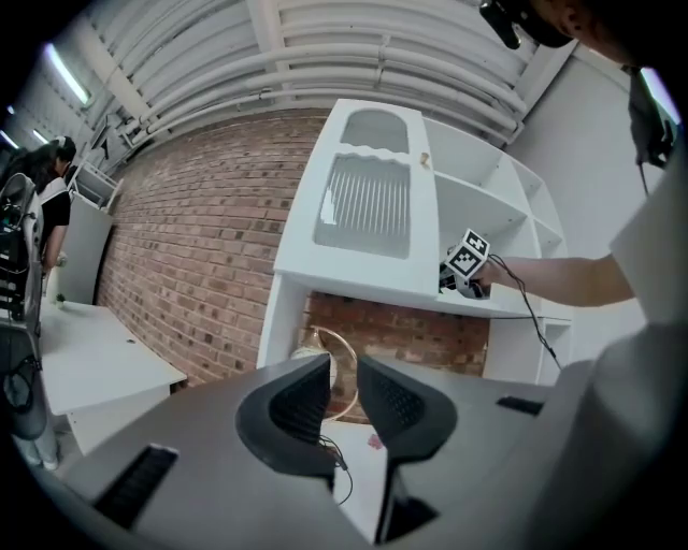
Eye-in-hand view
Of the spot at pixel <296, 404> and the spot at pixel <323, 396>, which is a longer way from the camera? spot at pixel <323, 396>
Order the spot at pixel <433, 200> and the spot at pixel <339, 132> by distance to the camera: which is closest? spot at pixel <433, 200>
Is the spot at pixel <362, 150> less than 6 inches from the camera? Return a boolean. false
Depth reading at the spot at pixel <286, 208>, in inches? 26.8
From the spot at pixel <433, 200>, how far is the spot at pixel <339, 132>, in inches? 12.4
What is the distance between the camera and the spot at pixel <391, 420>, in inches? 2.9
